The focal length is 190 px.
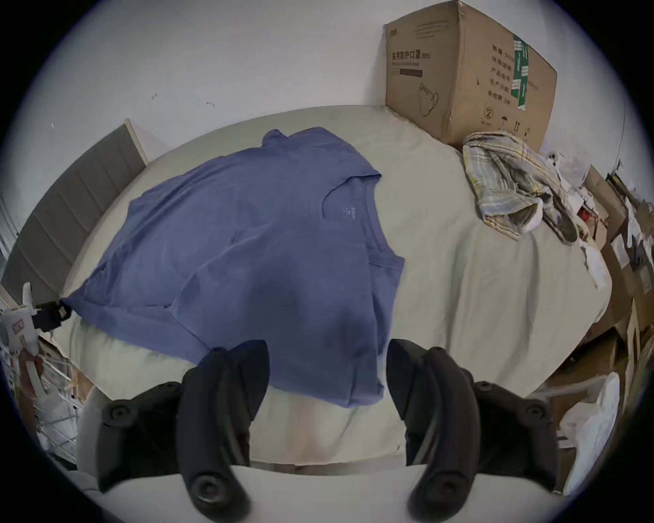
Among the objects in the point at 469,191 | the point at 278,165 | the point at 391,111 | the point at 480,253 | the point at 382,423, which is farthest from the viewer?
the point at 391,111

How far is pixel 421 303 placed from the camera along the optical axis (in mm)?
176

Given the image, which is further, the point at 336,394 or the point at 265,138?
the point at 265,138

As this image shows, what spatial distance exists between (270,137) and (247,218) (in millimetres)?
267

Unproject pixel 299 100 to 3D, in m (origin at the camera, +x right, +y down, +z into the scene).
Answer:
(-0.138, -0.825, 0.757)

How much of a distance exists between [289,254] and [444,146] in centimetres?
53.3

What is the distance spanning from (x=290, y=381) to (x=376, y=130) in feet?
2.04

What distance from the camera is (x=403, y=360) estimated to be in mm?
93

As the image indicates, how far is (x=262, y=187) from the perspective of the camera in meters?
0.32

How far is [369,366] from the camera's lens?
143 millimetres

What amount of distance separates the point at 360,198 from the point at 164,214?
1.332ft

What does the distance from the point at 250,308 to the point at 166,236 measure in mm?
241

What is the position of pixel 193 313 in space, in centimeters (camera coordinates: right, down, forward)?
(-14.8, 5.7, 17.7)

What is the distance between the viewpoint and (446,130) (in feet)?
1.37

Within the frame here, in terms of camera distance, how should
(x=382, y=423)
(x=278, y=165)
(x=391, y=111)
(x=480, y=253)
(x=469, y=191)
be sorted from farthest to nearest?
1. (x=391, y=111)
2. (x=278, y=165)
3. (x=469, y=191)
4. (x=480, y=253)
5. (x=382, y=423)

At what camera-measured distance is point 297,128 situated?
528 millimetres

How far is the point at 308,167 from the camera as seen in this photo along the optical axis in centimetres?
34.4

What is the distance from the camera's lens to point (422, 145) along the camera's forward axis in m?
0.41

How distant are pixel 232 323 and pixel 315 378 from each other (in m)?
0.11

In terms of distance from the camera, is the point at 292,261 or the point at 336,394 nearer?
the point at 336,394

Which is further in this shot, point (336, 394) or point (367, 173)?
point (367, 173)

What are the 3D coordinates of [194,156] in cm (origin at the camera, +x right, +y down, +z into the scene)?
(-48.7, -39.0, 53.4)

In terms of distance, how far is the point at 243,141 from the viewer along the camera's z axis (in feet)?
1.69
